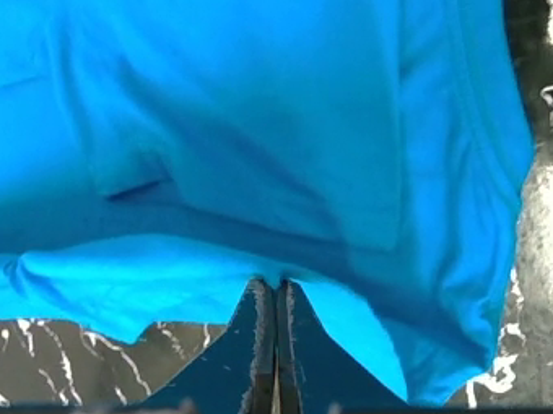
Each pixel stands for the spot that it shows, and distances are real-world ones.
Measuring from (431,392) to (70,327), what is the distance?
0.735 ft

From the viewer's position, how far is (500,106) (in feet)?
0.823

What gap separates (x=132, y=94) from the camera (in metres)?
0.305

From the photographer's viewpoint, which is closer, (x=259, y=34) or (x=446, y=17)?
(x=446, y=17)

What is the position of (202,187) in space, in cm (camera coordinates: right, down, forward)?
(-3.6, -0.9, 30.9)

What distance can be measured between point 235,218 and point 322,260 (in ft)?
0.154

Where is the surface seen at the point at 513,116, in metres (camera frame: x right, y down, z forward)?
(0.094, -0.036, 0.250)

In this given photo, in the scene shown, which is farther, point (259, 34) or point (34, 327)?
point (34, 327)

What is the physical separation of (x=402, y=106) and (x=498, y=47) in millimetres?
44

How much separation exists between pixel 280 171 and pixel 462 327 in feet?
0.356

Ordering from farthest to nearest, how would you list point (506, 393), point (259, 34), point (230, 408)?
1. point (506, 393)
2. point (259, 34)
3. point (230, 408)

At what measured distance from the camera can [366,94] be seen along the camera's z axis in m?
0.268

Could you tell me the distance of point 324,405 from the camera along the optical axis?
7.9cm

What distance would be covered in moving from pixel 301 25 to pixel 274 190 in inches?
2.99

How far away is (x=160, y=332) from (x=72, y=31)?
0.563 ft

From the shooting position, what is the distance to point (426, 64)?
25.5 cm

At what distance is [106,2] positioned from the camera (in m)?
0.291

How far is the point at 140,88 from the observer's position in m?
0.302

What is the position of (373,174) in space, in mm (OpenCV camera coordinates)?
(43, -14, 280)

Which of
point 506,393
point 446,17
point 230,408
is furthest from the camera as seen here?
point 506,393

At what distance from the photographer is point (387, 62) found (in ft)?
0.852

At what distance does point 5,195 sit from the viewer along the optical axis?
0.360 metres

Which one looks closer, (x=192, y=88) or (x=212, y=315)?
(x=192, y=88)
